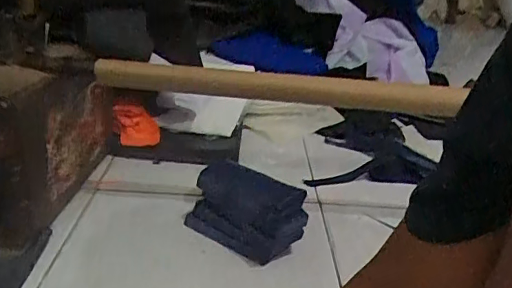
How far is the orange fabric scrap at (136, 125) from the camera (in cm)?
105.1
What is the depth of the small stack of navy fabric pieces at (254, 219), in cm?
76.9
